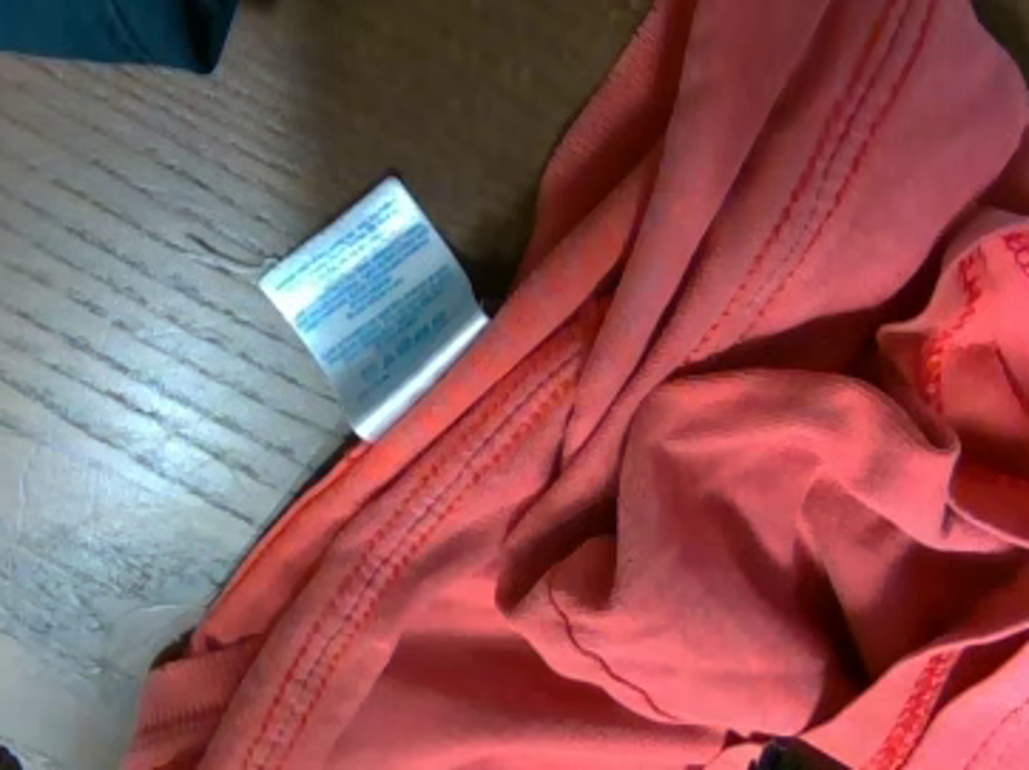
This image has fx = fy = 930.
Hey, can you tell me if the pale garment label is narrower than 8 cm?
A. No B. Yes

B. Yes

Which direction, right or left, gets the dark blue garment located at (106, 7) over to the pale garment label?
A. left B. right

B. right

Which vertical direction in the image is the pale garment label from the dark blue garment located at (106, 7)? Pick up or down.
A. down B. up

A. down

